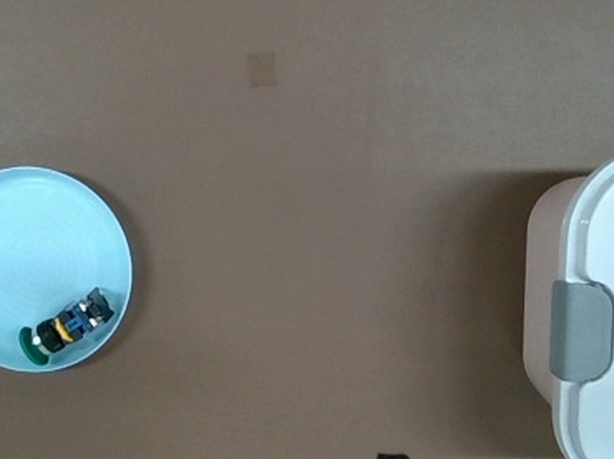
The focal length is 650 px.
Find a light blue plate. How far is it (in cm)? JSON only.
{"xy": [24, 242], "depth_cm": 58.1}
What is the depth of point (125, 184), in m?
0.57
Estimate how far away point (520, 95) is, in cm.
54.4
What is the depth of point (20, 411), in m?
0.60
